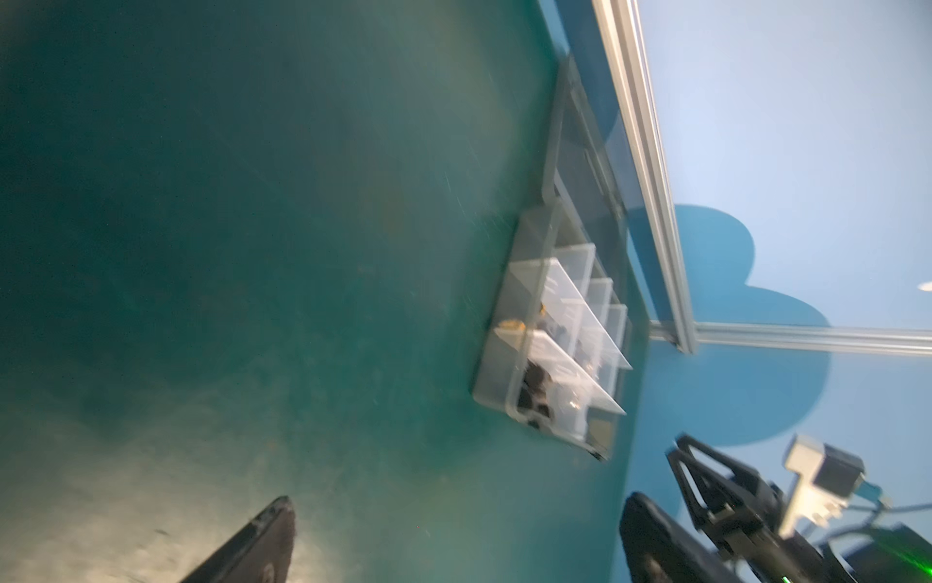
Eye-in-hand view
Operator: fingertips to the box near (496, 373), forward component along the approach axis only in centimeters? Digits only.
Robot: 15.9
Operator: Please report the left/right offset of the box near (496, 373) from the gripper. Report lengths in centimeters.
Robot: 3.0 to the right
